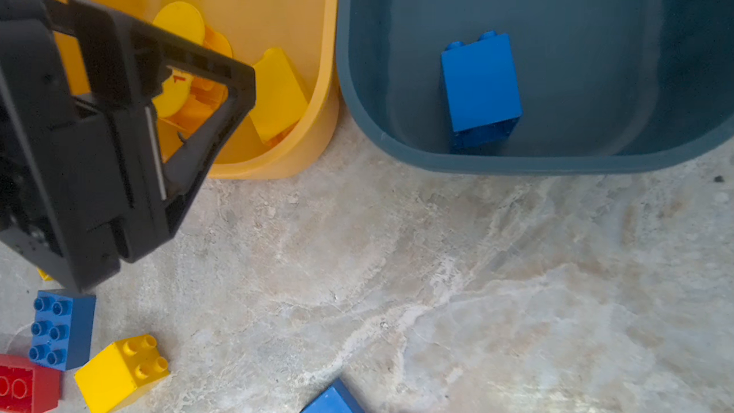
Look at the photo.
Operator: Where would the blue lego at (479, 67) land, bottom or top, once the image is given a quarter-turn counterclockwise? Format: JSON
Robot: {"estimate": "top"}
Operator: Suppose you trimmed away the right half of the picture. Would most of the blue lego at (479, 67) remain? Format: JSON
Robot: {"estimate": "no"}
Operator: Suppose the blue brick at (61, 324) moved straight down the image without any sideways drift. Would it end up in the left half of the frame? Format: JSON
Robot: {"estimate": "yes"}
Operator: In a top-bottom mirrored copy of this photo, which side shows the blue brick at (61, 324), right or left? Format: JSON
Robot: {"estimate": "left"}
